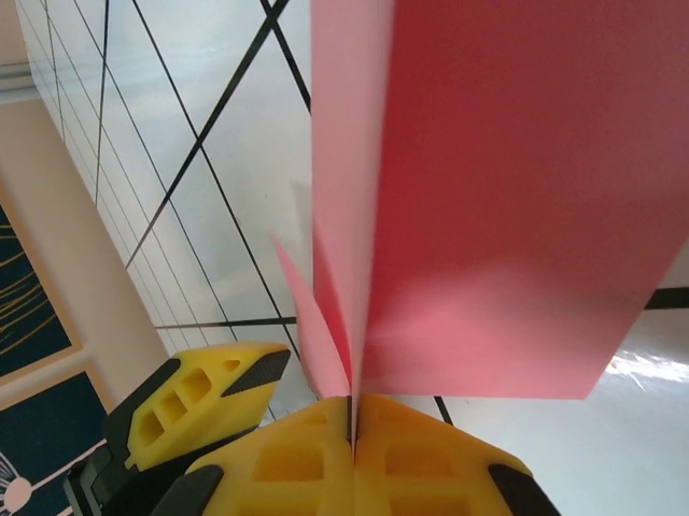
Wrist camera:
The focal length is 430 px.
1. how far is point (311, 328) from point (135, 324) in real life
Answer in inches. Round it. Say it as you would aloud.
Twenty-three inches
2. Need the closer of point (67, 60) and point (25, 114) to the camera.
Point (67, 60)
3. Let me know the depth of point (93, 234). Answer in inches. Round it. Say it as you would aloud.
Twenty-six inches
4. From the camera's point of view, is point (135, 324) or point (492, 377) farther away?
Point (135, 324)
5. Any idea how far point (25, 114) is from point (67, 60)? Answer in inches. Round it. Say it as you would aloud.
Fourteen inches
